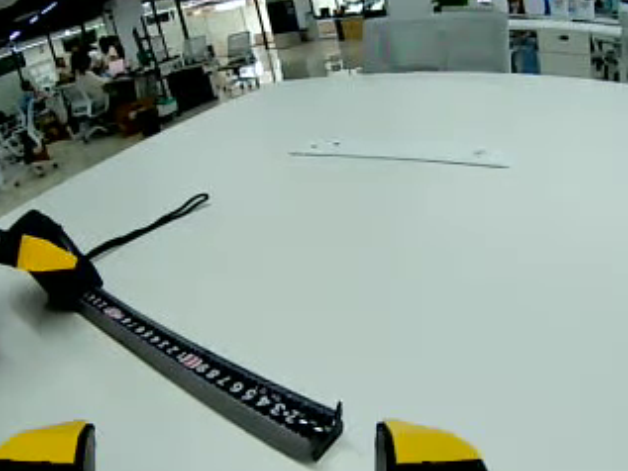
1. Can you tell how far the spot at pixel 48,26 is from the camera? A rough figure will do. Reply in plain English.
Along the camera's viewing axis, the spot at pixel 48,26 is 4.63 m out.
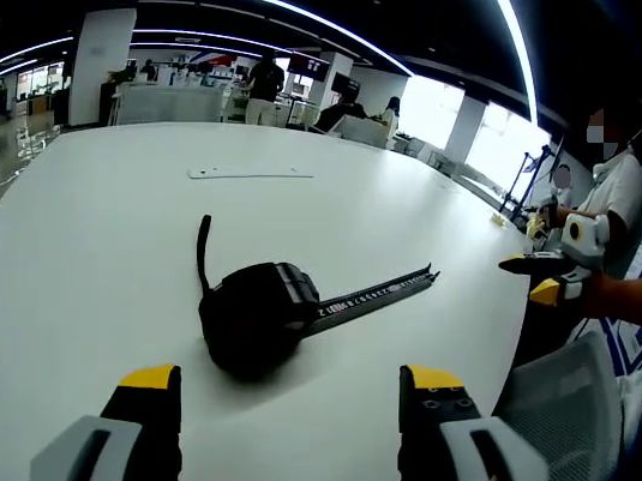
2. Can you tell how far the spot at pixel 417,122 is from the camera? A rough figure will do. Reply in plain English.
Along the camera's viewing axis, the spot at pixel 417,122 is 5.69 m out.
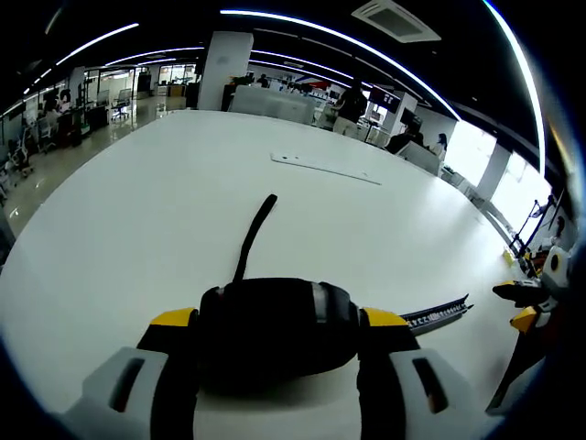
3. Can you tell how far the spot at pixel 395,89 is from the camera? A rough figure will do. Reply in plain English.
Along the camera's viewing axis, the spot at pixel 395,89 is 4.85 m out.
